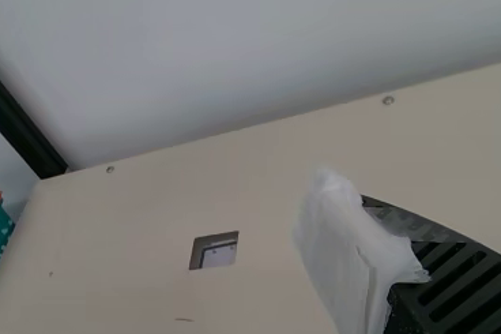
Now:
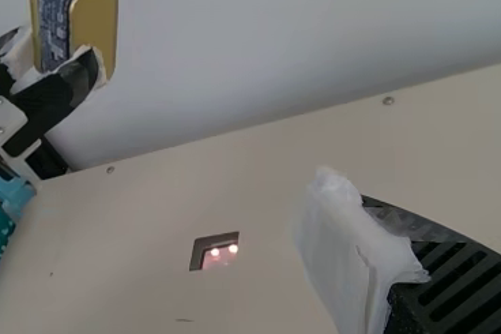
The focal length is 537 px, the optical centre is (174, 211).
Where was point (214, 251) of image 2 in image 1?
[213, 250]
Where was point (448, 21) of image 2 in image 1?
[448, 20]
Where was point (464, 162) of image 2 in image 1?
[464, 162]
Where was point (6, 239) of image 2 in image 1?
[5, 238]
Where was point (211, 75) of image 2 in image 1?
[211, 75]
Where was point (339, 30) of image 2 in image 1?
[339, 30]
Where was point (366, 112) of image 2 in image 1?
[366, 112]
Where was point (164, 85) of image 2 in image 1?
[163, 84]
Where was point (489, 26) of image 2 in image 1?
[489, 26]
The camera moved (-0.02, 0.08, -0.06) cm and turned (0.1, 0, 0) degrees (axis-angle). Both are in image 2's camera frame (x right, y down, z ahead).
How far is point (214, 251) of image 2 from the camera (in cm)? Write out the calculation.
Match in image 1: (213, 250)
Lens distortion: small
Corrected for the turn = (213, 250) rotated by (-0.1, 0, 0) degrees = (213, 251)
Shift in x = 213 − 214 = -1 px, too small to triangulate
Estimated depth ≈ 66.4 cm
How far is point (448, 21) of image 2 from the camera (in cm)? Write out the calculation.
Match in image 1: (448, 20)
Lens distortion: small
Corrected for the turn = (448, 20) rotated by (-0.1, 0, 0) degrees = (448, 21)
Shift in x = 448 − 448 = 0 px, too small to triangulate
Estimated depth ≈ 67.0 cm
